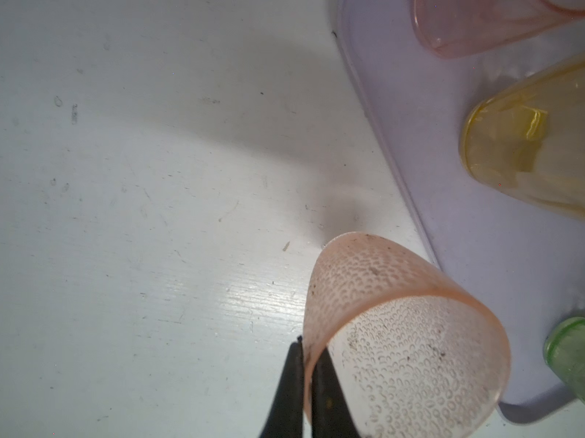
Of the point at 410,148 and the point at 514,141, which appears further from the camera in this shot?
the point at 410,148

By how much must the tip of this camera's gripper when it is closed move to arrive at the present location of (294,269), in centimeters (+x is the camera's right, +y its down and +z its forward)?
(-0.2, -1.3, 9.4)

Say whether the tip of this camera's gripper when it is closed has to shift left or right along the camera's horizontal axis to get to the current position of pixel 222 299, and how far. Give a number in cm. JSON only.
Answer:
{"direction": "left", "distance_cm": 5.8}

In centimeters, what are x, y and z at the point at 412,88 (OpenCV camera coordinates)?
(8.1, -8.2, 15.9)

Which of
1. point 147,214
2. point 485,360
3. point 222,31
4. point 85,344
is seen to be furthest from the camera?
point 85,344

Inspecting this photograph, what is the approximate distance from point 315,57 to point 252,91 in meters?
0.045

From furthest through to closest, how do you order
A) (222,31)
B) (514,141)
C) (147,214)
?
(147,214)
(222,31)
(514,141)

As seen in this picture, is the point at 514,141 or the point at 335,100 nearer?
the point at 514,141

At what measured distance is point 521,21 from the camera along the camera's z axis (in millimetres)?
96

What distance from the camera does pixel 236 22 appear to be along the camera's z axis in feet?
0.495

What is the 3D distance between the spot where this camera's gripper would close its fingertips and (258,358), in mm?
132

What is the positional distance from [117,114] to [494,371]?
23.0 centimetres

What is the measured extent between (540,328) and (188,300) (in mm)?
302

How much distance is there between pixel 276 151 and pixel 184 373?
0.600 ft

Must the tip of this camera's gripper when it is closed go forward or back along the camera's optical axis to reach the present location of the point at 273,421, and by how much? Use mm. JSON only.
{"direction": "back", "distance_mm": 33}

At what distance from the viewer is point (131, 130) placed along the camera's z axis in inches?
6.44

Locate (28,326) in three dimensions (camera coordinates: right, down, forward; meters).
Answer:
(-0.193, 0.074, 0.194)

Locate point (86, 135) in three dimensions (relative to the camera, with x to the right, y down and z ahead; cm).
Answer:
(-13.1, -5.0, 16.4)

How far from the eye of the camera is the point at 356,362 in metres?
0.124

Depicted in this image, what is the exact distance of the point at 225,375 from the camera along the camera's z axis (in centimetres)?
21.2

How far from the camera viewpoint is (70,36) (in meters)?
0.151

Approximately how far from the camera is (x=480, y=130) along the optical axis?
0.145m

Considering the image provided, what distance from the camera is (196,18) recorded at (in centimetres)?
15.0

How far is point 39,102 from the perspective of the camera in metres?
0.159

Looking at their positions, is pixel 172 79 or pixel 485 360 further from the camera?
pixel 172 79

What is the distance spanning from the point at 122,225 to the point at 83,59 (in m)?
0.097

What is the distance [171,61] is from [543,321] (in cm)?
34.9
